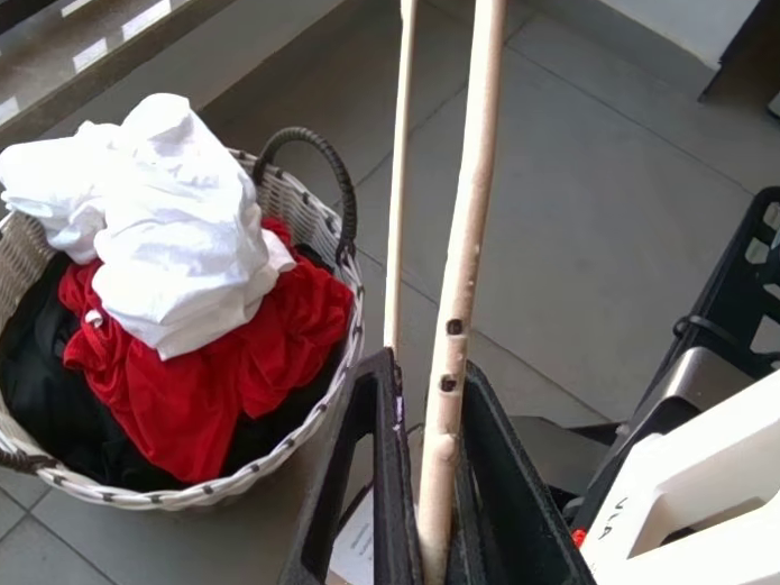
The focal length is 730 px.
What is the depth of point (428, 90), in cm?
140.1
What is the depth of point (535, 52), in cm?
149.6
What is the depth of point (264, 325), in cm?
67.8
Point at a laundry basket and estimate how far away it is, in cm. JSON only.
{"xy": [15, 257], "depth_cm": 73.4}
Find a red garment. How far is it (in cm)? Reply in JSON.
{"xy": [180, 398], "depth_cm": 67.6}
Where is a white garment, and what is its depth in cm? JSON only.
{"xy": [139, 193], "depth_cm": 61.0}
